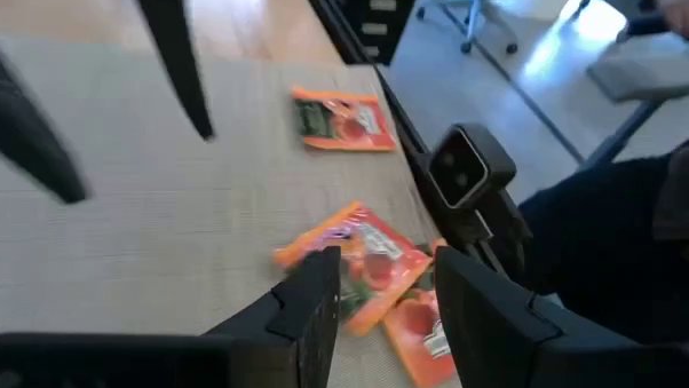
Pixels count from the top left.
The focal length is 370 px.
Question: Which object lies further away from the lens, the point at (585, 101) or the point at (125, 173)?
Answer: point at (585, 101)

Question: If you measured straight from the point at (334, 277) to the point at (40, 136) with a ruler, what would you get? (in inches) Digits only.
Answer: 3.4

Question: From the camera's point of view, is the point at (40, 136) or the point at (127, 132) farther away?
Answer: point at (127, 132)

